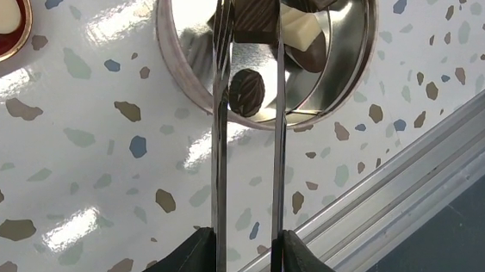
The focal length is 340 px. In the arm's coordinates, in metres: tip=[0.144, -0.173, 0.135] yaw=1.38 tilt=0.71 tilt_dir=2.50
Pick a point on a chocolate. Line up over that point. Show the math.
Chocolate: at (246, 93)
Spot straight below the gripper: (195, 177)
Offset right in the picture ≈ 0.034 m
Offset up in the picture ≈ 0.064 m
Picture right, in the arm's axes = (cos(yaw), sin(yaw)) = (cos(1.38), sin(1.38)) = (0.190, 0.982)
Picture up, in the arm's axes = (-sin(yaw), cos(yaw)) = (-0.982, 0.190)
Move = offset right × picture right + offset up × picture up = 0.034 × (0.190, 0.982) + 0.064 × (-0.982, 0.190) = (-0.056, 0.046) m
Target = tip + move = (0.144, -0.173) + (-0.056, 0.046) = (0.088, -0.127) m
Distance to move = √((-0.056)² + 0.046²) = 0.072 m
Lined up to begin with (within 0.02 m)? 0.072 ≥ 0.02, so no
